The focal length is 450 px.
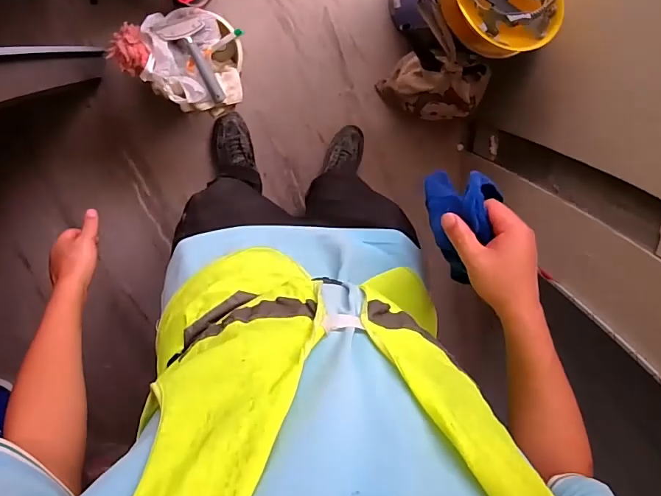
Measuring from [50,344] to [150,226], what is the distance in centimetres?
85.5

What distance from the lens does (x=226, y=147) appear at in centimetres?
114.3

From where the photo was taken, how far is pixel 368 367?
318mm

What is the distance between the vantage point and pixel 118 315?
3.964 feet

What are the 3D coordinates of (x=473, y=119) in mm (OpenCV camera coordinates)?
(432, -376, 1266)

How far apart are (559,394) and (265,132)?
1015 millimetres

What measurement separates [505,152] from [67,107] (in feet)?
3.913

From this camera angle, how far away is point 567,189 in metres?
0.961

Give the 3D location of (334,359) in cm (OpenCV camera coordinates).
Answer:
(0.4, 8.0, 31.9)

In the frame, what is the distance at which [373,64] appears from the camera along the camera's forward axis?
1180 millimetres

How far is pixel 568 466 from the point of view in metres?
0.380

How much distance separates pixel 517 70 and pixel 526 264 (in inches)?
34.79

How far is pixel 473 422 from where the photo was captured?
0.916 feet

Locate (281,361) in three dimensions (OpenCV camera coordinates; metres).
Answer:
(-0.033, 0.080, 0.308)

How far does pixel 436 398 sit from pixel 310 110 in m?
1.028

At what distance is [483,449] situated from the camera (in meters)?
0.253

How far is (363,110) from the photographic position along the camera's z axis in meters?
1.218

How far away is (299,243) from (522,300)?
0.273 m
